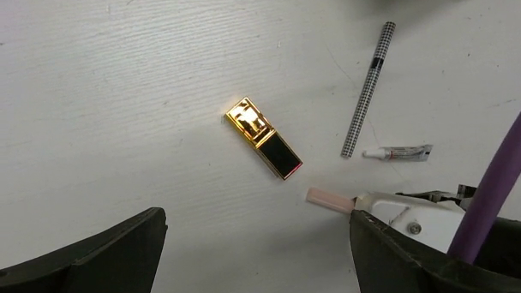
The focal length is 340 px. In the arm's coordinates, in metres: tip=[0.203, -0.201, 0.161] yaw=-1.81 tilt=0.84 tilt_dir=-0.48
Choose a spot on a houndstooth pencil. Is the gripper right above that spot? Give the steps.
Houndstooth pencil: at (389, 26)
Spot straight below the gripper: (218, 184)
Gap right in the picture ~ 0.154 m
Gap up in the picture ~ 0.145 m
Picture right, in the arm's axes = (cos(yaw), sin(yaw)) = (cos(-1.81), sin(-1.81)) = (-0.237, -0.972)
Picture up, in the arm's axes = (-sin(yaw), cos(yaw)) = (0.972, -0.237)
Move = gap right * picture right + gap up * picture up = 0.154 * (-0.237, -0.972) + 0.145 * (0.972, -0.237) = (0.104, -0.184) m
New position = tip + move = (0.203, -0.201) + (0.104, -0.184) = (0.307, -0.385) m
Distance to move = sqrt(0.104**2 + (-0.184)**2) = 0.211 m
Lined up (within 0.02 m)? 0.211 >= 0.02, so no
